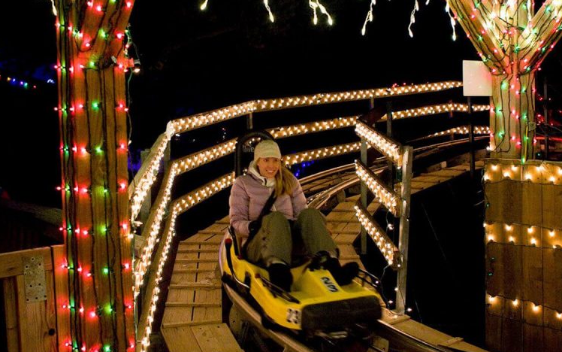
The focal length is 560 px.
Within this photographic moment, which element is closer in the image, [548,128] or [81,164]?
[81,164]

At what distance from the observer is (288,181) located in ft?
14.9

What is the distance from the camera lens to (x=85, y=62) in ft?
10.0

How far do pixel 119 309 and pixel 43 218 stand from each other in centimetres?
130

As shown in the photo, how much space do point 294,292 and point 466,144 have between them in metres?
6.53

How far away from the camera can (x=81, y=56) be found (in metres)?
3.04

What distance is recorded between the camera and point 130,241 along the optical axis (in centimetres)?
333

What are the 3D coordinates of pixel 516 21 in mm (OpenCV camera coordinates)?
(2178, -1428, 5152)

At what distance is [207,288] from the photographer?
5237 mm

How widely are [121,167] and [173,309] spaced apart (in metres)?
1.95

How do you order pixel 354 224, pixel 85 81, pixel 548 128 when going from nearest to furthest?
pixel 85 81, pixel 354 224, pixel 548 128

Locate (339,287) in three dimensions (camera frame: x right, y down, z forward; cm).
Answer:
(38, 71, 355)

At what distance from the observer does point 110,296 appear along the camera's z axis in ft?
10.7

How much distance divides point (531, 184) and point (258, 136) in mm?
2405

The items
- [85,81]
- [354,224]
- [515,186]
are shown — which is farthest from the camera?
[354,224]

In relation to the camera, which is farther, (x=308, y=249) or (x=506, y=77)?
(x=506, y=77)

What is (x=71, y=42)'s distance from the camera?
3.03 metres

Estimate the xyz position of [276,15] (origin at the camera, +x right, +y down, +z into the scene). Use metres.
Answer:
(-0.09, -2.97, 10.34)

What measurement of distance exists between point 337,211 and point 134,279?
4314 mm

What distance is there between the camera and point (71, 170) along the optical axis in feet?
10.3

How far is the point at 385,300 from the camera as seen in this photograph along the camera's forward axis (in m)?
5.72

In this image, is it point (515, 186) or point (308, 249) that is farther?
point (515, 186)

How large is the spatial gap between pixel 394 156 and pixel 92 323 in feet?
10.6
